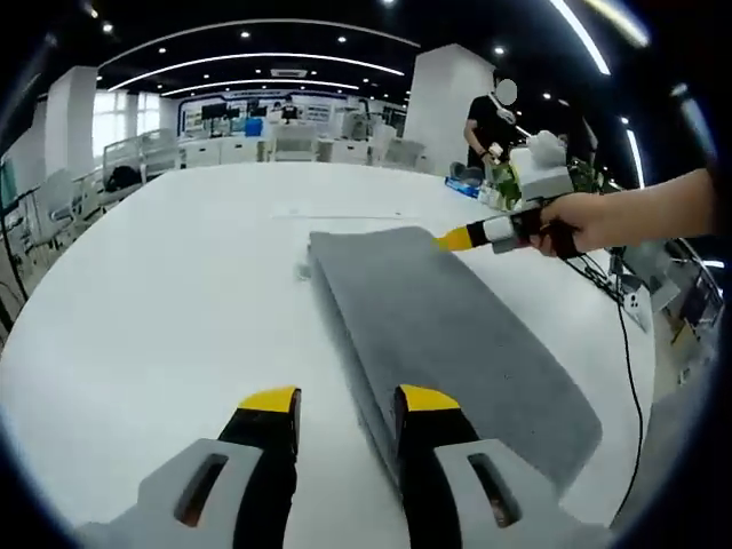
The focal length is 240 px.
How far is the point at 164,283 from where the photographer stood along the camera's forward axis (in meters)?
0.201

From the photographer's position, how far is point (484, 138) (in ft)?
3.955

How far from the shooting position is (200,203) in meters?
0.401

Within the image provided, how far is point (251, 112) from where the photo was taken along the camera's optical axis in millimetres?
4170

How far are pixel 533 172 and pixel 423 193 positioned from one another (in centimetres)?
50.9

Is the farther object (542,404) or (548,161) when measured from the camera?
(548,161)

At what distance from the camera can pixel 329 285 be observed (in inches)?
9.11

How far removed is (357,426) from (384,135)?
10.880 feet

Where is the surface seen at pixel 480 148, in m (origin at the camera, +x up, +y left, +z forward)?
(0.782, -0.737, 1.173)

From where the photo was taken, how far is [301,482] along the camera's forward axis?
95 millimetres

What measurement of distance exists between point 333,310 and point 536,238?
9.01 inches

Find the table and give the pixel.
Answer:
[138, 331]

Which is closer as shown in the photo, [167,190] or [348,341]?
[348,341]

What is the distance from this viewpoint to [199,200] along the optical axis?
16.17 inches

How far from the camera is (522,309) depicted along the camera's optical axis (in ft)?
0.855

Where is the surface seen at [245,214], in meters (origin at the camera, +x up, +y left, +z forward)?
(0.108, 0.192, 0.370)

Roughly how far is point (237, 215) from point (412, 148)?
107.27 inches

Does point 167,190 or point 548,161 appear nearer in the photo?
point 548,161

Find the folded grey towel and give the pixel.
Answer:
(445,331)
